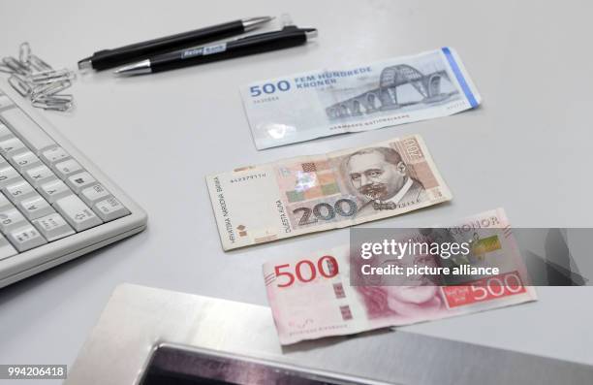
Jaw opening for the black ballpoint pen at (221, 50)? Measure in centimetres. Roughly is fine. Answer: Approximately 1 centimetre
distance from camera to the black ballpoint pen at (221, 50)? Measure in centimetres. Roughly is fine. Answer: Approximately 68 centimetres
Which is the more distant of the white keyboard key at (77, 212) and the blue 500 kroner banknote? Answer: The blue 500 kroner banknote
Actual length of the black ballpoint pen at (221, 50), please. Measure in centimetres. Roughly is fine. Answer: Approximately 14 centimetres
